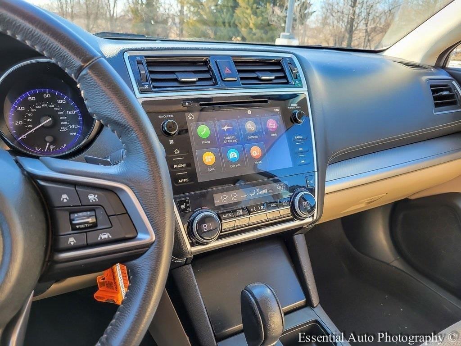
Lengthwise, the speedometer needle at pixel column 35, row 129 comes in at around 5.4 centimeters.
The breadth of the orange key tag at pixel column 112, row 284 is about 4.7 centimeters.
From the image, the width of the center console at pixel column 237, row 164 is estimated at 28.4 centimeters.
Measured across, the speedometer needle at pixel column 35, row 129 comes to 0.4 centimeters.
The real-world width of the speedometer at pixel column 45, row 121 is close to 10.7 centimeters.
